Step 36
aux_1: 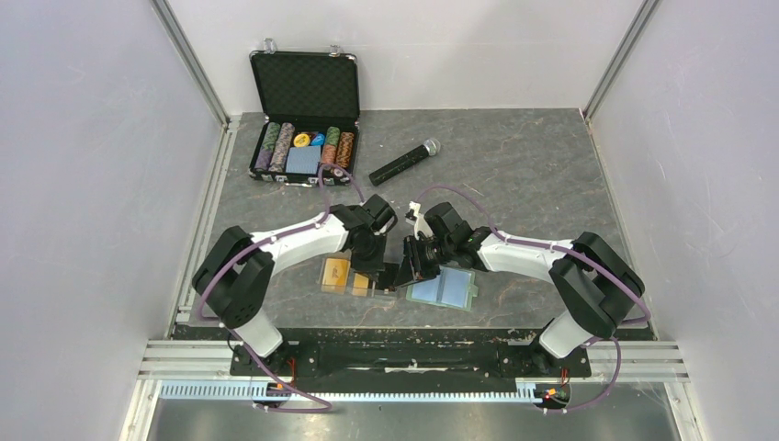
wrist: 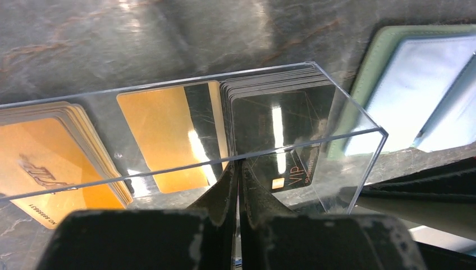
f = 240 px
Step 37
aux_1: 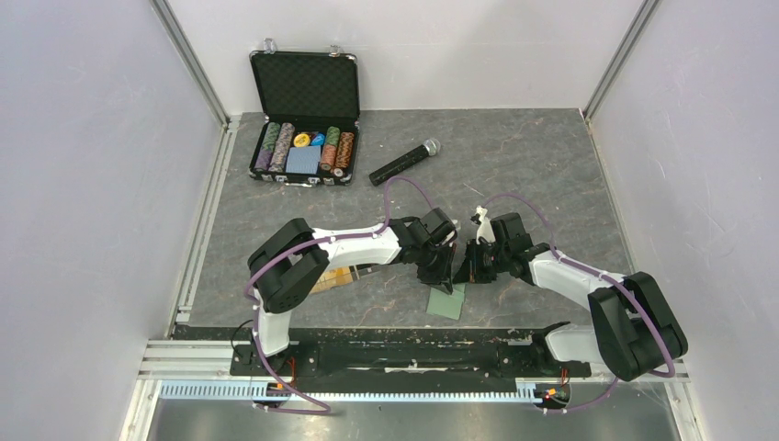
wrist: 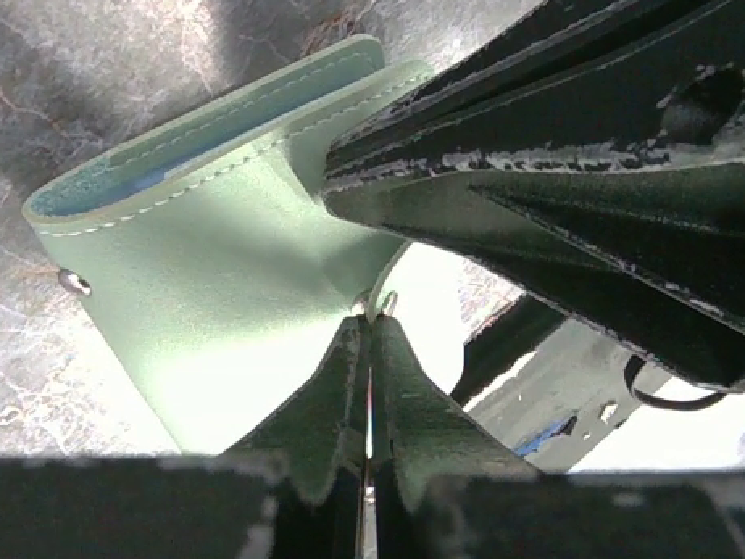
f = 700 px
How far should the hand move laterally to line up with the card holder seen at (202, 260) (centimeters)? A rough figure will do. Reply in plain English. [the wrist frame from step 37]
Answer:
The arm's lateral step to align the jaws with the card holder seen at (202, 260) is 3 cm left.
